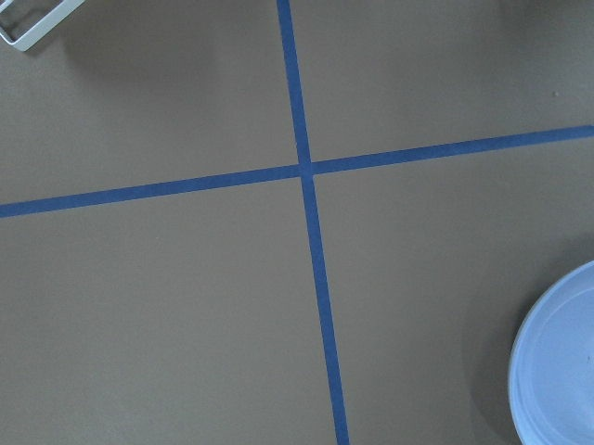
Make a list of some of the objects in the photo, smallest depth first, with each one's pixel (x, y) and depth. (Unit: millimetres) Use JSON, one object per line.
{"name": "white rectangular frame", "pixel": [36, 35], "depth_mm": 325}
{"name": "light blue bowl", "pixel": [551, 381], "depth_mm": 349}

